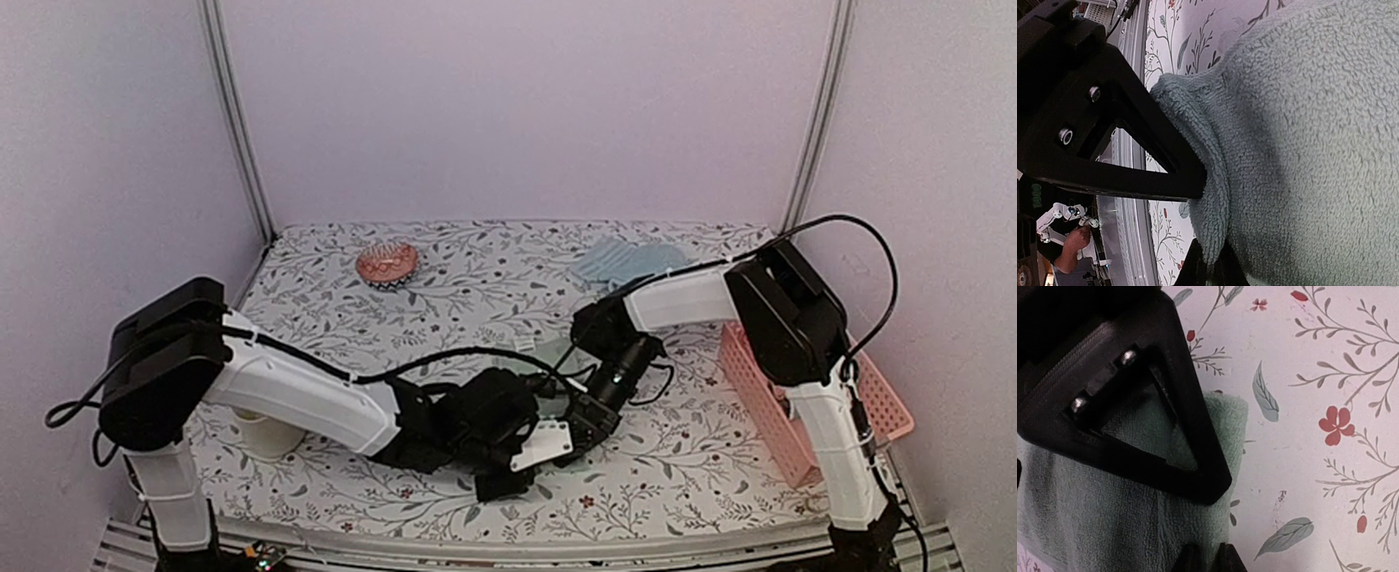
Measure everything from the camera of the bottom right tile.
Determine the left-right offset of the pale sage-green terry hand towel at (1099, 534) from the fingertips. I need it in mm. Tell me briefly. Should be 61 mm left.
